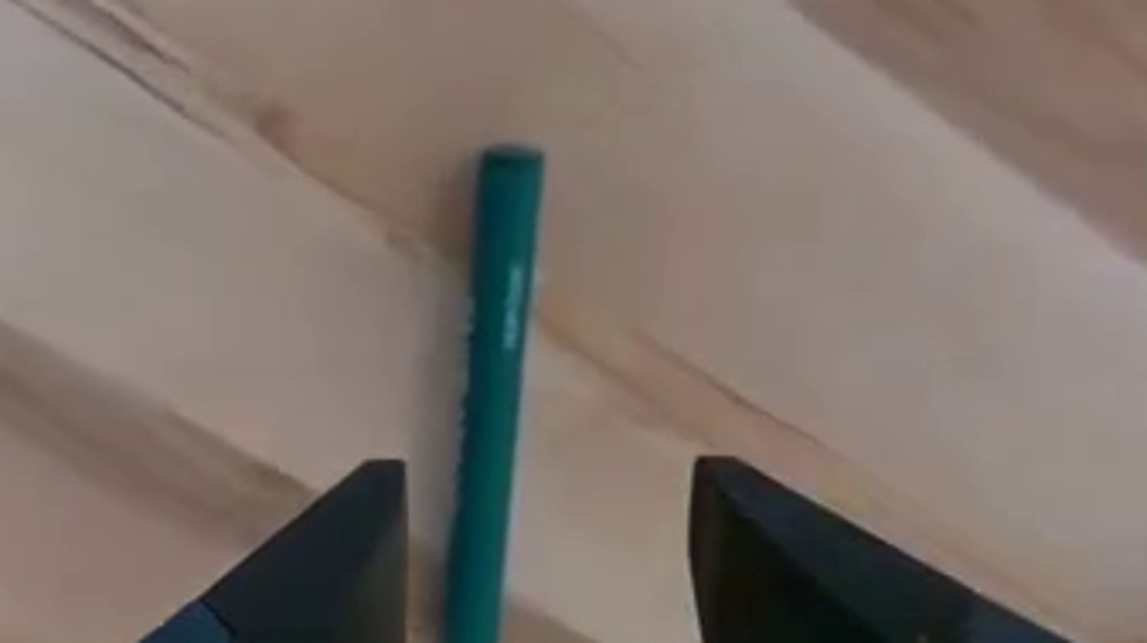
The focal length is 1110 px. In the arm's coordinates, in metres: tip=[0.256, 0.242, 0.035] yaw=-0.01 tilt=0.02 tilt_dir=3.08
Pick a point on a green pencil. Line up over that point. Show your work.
Green pencil: at (491, 430)
Where the gripper would land: (543, 348)
Gap right in the picture ≈ -0.007 m
Gap up in the picture ≈ -0.010 m
Picture right, in the arm's axes = (cos(yaw), sin(yaw)) = (cos(-0.01), sin(-0.01)) = (1.000, -0.010)
Picture up, in the arm's axes = (-sin(yaw), cos(yaw)) = (0.010, 1.000)
Move = gap right × picture right + gap up × picture up = -0.007 × (1.000, -0.010) + (-0.010) × (0.010, 1.000) = (-0.007, -0.010) m
New position = tip + move = (0.256, 0.242) + (-0.007, -0.010) = (0.249, 0.232) m
Distance to move = √((-0.007)² + (-0.010)²) = 0.012 m
Already lined up (within 0.02 m)? 0.012 < 0.02, so yes
